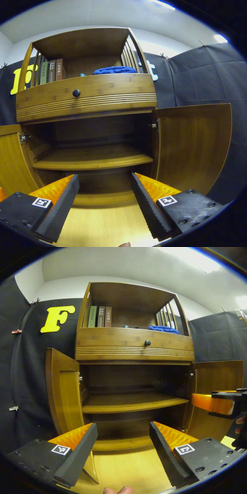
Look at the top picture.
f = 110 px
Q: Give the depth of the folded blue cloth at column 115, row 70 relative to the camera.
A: Approximately 43.8 centimeters
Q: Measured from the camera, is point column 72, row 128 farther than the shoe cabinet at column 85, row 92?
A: Yes
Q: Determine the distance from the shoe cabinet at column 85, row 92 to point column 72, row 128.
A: Approximately 46.1 centimeters
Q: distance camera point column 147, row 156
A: Approximately 45.6 centimeters
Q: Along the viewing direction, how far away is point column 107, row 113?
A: Approximately 36.5 centimeters
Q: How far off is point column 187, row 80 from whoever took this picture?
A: Approximately 92.5 centimeters
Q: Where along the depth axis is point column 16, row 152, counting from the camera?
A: Approximately 22.0 centimeters
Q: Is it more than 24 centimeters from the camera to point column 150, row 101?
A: Yes
